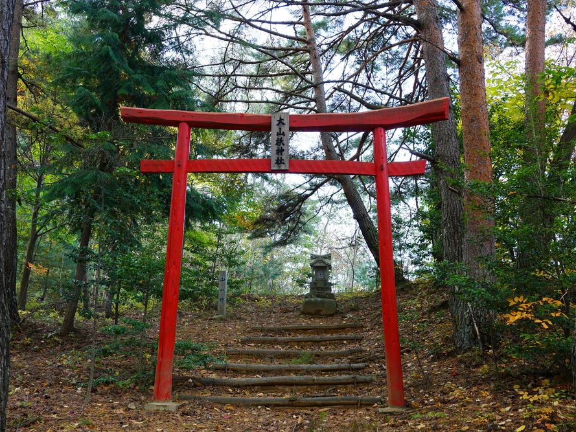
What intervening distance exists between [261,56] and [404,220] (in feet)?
16.7

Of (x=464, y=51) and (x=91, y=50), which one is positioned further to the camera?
(x=91, y=50)

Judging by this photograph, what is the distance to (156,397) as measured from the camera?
5122 mm

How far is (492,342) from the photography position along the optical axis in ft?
16.3

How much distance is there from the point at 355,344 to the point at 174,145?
16.5ft

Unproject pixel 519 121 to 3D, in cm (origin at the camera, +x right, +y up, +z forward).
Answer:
(308, 126, 608)

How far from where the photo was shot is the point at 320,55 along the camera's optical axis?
417 inches

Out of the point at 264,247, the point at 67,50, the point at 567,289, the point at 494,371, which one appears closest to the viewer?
the point at 567,289

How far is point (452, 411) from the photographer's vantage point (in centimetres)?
440

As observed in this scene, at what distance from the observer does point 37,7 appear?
8.41m

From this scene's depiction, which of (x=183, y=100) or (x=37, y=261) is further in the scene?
(x=37, y=261)

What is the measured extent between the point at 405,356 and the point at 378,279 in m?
5.10

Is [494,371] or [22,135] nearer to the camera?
[494,371]

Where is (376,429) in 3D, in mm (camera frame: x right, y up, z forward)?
(846, -2055, 4364)

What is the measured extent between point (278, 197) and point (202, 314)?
11.2 ft

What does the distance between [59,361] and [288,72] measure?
7.37 m

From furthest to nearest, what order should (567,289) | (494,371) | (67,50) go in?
(67,50) > (494,371) > (567,289)

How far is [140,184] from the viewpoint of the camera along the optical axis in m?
7.88

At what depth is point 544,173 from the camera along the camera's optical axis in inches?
177

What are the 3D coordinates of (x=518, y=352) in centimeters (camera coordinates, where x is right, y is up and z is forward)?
(219, -129, 434)

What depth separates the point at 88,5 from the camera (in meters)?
7.57

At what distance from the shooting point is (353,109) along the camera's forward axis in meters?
10.8

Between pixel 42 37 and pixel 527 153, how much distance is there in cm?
1132
